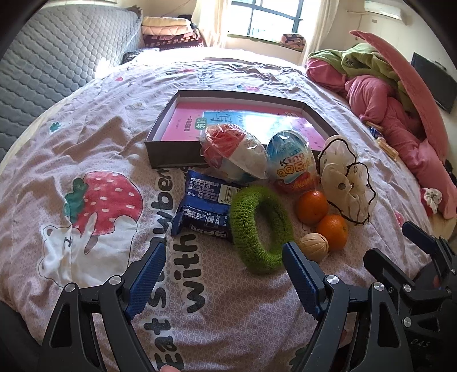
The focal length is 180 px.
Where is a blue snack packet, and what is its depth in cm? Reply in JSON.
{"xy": [203, 208], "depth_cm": 15.1}
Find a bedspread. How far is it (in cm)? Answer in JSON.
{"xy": [84, 203], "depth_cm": 15.5}
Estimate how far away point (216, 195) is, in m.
0.162
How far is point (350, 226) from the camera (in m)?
0.179
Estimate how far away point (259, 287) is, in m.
0.129
